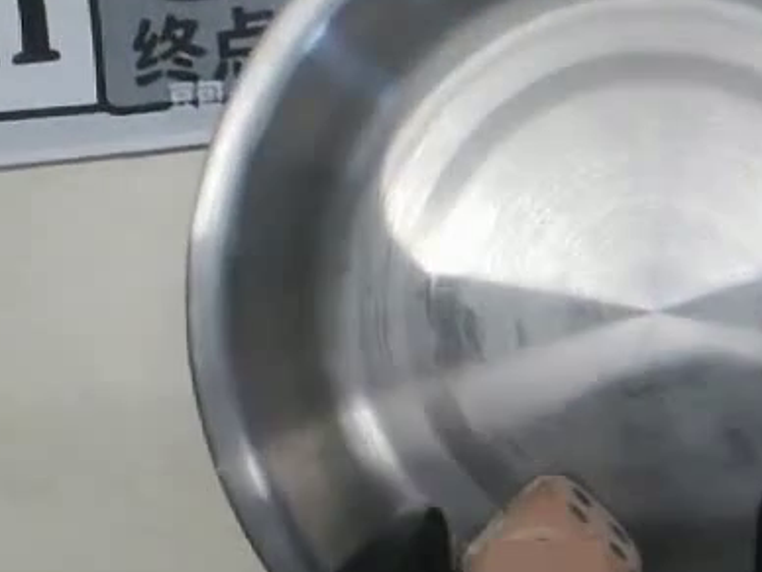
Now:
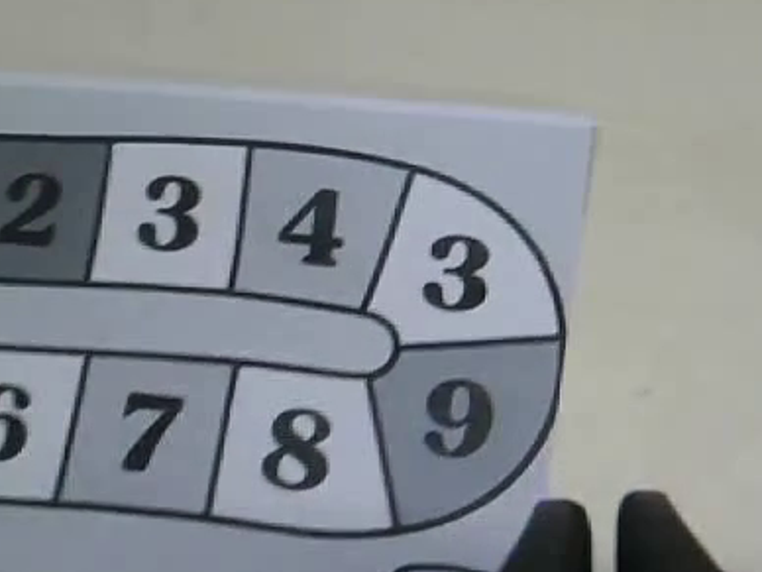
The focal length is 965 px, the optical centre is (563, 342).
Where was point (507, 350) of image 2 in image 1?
out of view
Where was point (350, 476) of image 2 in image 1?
out of view
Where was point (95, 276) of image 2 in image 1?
out of view
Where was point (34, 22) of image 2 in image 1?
out of view
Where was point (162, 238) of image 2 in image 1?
out of view
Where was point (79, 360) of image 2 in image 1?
out of view
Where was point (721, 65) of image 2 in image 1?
out of view
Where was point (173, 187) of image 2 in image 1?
out of view
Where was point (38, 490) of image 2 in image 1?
out of view
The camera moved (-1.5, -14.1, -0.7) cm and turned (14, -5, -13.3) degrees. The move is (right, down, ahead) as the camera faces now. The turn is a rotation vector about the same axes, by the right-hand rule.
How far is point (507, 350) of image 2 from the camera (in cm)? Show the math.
In image 1: out of view, so can't triangulate
Depth ≈ 27.3 cm
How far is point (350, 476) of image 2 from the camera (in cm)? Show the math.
In image 1: out of view, so can't triangulate
Depth ≈ 27.2 cm
